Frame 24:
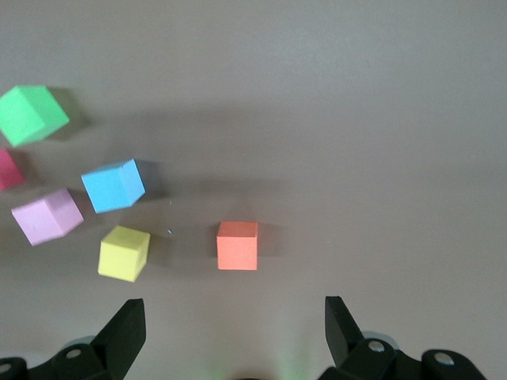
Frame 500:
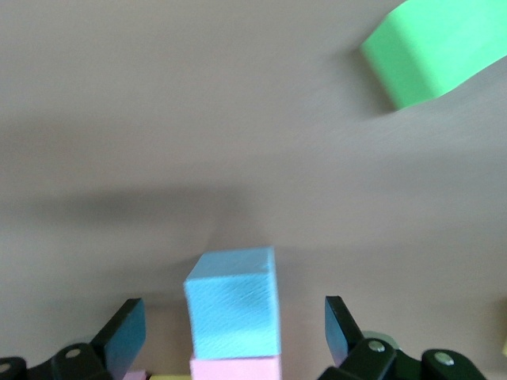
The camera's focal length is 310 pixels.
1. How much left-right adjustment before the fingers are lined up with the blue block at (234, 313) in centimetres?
0.3 centimetres to the left
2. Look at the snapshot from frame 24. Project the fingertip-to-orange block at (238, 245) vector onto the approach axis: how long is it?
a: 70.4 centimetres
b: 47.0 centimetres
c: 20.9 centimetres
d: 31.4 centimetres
d
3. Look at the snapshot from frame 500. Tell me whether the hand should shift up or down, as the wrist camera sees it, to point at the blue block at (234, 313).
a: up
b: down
b
